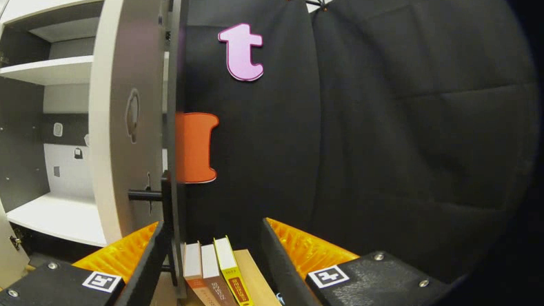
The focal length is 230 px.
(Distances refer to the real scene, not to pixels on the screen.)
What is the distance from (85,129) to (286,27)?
93.6cm

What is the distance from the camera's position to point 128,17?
9.8 centimetres

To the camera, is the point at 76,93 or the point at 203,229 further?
the point at 203,229

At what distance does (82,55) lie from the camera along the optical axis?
0.403 meters

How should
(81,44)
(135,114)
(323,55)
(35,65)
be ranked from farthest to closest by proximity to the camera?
(323,55), (81,44), (35,65), (135,114)

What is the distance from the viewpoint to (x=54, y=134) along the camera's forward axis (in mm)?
431

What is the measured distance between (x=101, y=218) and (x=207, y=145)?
66.7 cm

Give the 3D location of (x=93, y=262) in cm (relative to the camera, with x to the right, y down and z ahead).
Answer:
(-7.9, 6.9, 6.9)

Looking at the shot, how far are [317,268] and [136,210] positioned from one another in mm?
148

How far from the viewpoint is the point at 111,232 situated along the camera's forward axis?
0.106 metres

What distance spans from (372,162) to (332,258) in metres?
0.700

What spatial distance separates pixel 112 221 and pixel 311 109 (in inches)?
33.64

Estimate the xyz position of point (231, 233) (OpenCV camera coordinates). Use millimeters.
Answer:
(-140, 366, 818)

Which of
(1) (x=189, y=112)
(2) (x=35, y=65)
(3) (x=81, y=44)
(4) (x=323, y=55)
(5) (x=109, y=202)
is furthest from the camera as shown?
(4) (x=323, y=55)

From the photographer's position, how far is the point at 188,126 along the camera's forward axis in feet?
2.298

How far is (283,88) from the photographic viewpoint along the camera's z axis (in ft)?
2.743

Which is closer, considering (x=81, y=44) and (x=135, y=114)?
(x=135, y=114)

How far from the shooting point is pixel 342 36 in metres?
0.821

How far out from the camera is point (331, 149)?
88.4 cm

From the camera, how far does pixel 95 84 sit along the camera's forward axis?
0.283ft

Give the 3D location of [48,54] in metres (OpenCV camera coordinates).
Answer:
(-0.672, -0.329, 0.342)

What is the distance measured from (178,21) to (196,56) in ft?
1.482

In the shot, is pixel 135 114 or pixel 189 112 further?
pixel 189 112
